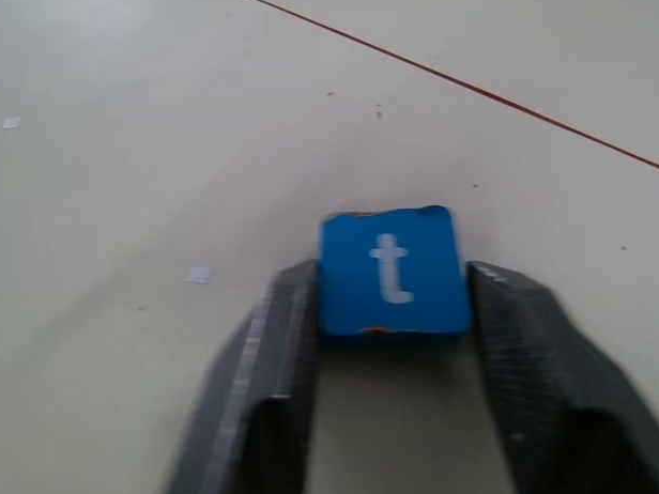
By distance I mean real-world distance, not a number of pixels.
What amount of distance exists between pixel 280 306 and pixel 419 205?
0.061 meters

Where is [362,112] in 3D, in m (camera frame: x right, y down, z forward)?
(0.011, -0.047, 0.147)

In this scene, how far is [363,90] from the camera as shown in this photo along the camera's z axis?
15.4 centimetres

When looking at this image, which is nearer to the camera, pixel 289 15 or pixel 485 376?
pixel 485 376

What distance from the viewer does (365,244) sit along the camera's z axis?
10.3 cm

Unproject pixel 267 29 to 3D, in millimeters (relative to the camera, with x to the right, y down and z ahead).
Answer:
(-26, -94, 180)

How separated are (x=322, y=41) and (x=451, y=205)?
9.7cm

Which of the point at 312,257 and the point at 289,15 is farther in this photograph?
the point at 289,15

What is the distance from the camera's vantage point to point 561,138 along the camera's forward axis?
0.443ft

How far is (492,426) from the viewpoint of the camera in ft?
0.273

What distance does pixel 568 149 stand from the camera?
0.435 feet

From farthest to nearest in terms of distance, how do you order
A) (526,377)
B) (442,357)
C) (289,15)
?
(289,15)
(442,357)
(526,377)

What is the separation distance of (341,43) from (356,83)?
27 millimetres

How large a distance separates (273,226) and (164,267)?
32 millimetres

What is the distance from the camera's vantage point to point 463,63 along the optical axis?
0.158 metres

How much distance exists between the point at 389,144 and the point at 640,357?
0.288ft

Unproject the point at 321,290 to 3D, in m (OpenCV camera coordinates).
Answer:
(-0.002, 0.010, 0.097)

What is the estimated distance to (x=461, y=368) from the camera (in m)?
0.095

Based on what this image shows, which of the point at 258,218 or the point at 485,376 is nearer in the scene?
the point at 485,376

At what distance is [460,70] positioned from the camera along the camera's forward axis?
15.6 cm

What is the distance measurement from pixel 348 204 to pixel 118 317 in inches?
2.75

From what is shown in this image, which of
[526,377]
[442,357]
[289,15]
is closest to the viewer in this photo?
[526,377]

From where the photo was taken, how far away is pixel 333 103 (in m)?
0.151
